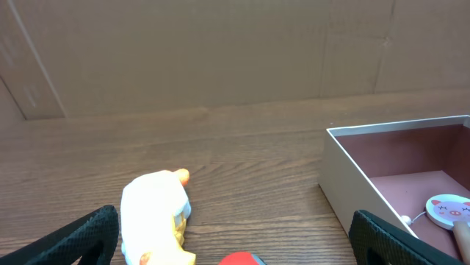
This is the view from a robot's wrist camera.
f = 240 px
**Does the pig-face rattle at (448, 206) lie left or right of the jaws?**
Right, as far as I can tell.

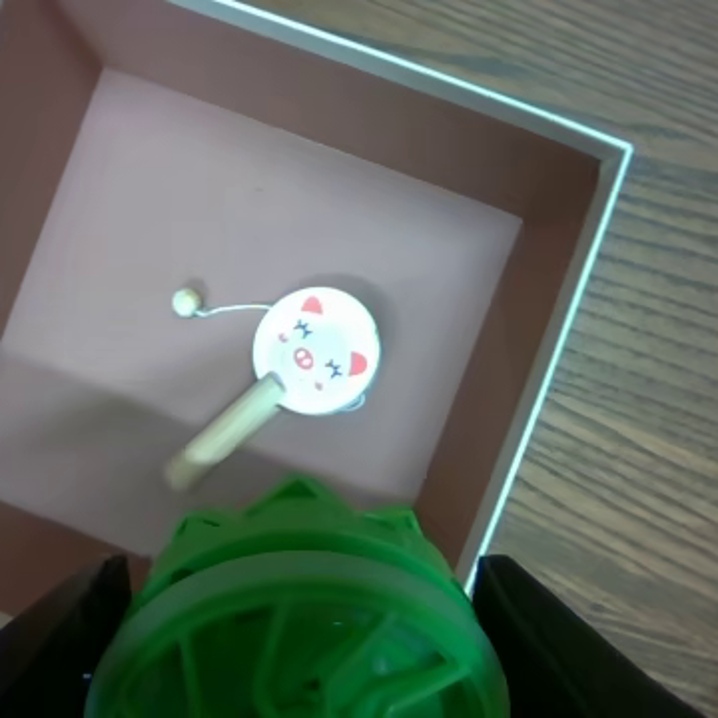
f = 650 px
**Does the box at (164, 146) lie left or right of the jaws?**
Left, as far as I can tell.

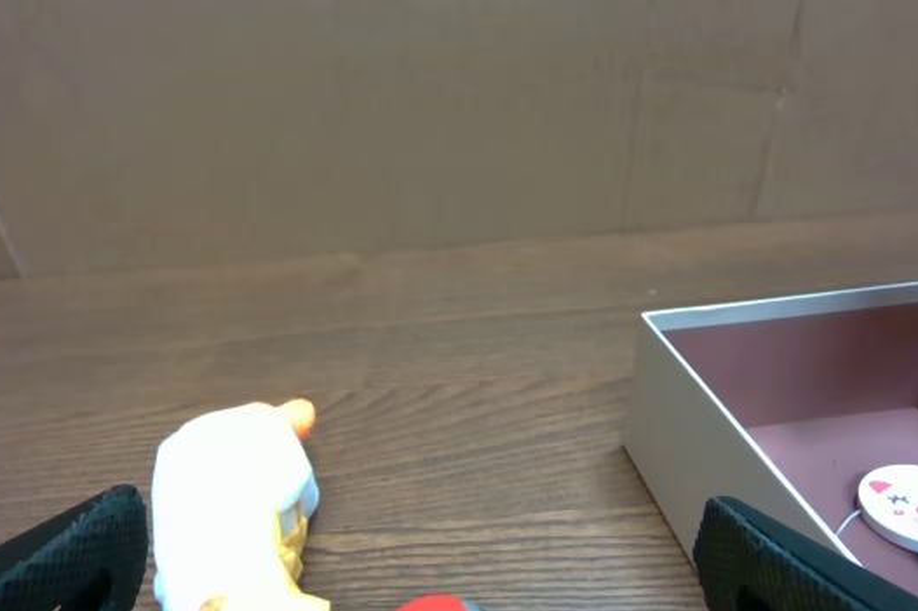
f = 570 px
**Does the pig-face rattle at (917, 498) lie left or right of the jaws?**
Right, as far as I can tell.

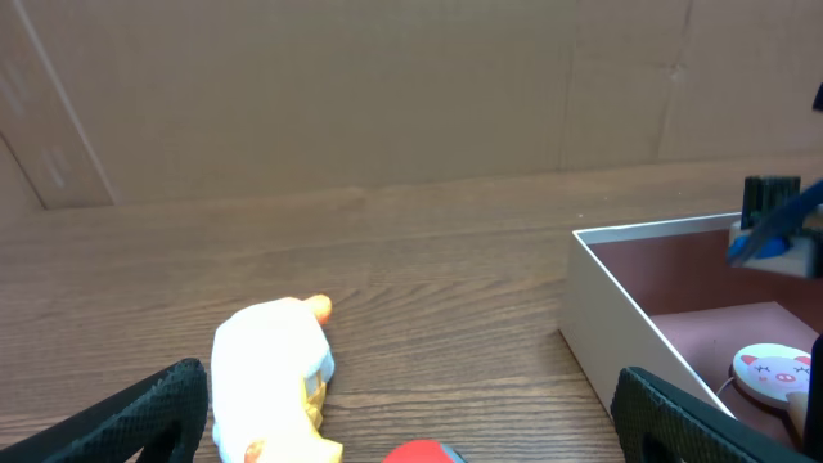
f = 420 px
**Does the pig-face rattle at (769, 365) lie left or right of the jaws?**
Right, as far as I can tell.

